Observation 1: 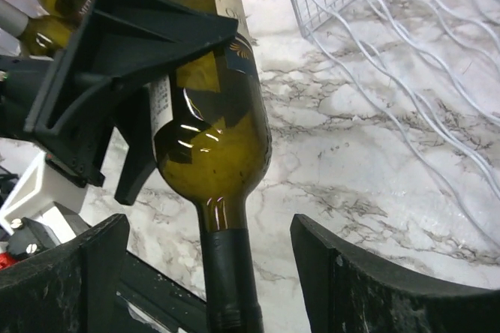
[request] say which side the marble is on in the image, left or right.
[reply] right
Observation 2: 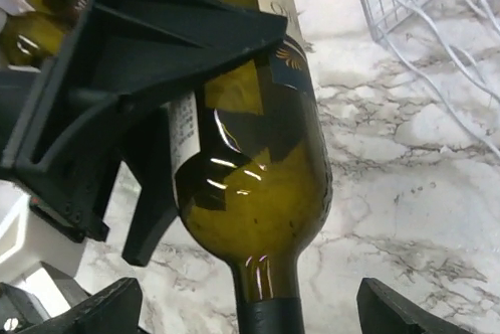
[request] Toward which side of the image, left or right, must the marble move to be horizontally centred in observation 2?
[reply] left
